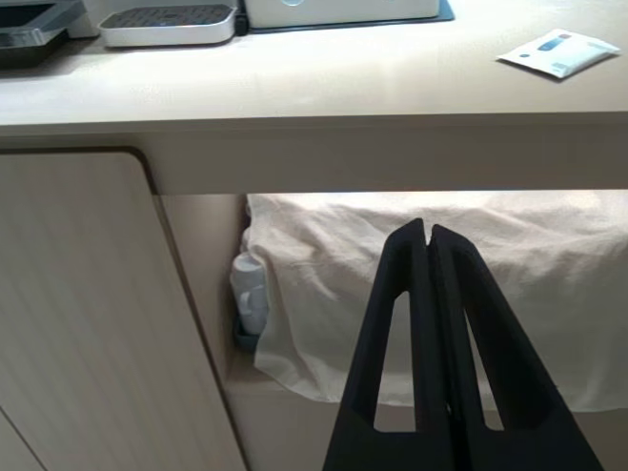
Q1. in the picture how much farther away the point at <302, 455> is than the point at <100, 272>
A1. Roughly 9.7 inches.

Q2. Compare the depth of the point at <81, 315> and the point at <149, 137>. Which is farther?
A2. The point at <81, 315>.

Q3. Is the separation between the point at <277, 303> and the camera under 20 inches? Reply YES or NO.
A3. NO.

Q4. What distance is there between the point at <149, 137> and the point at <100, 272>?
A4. Roughly 9.2 inches.

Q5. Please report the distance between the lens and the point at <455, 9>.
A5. Roughly 36.7 inches.

